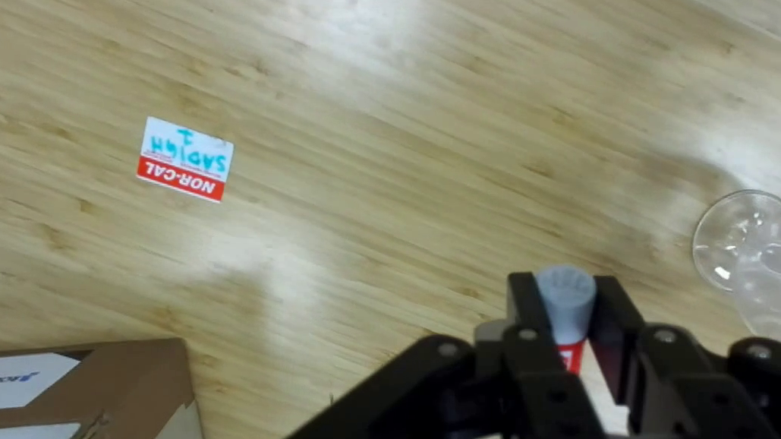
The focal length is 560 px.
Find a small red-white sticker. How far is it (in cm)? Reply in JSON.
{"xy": [184, 160], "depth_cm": 32.9}
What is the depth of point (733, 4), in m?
0.313
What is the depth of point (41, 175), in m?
0.329
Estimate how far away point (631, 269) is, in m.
0.355
